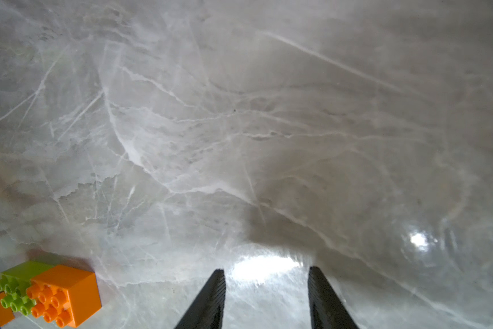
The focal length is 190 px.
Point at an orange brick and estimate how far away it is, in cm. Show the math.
Location: (63, 289)
Edge pixels: (56, 265), (69, 326)
Span in the image = √((69 - 56)² + (326 - 265)²) = 62 px
Physical span ≈ 5.1 cm
Distance = focal length · physical span / span in the image = 190 · 5.1 / 62 = 15.6 cm
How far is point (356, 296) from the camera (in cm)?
9.9
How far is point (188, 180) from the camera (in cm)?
11.9
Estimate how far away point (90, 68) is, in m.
0.13
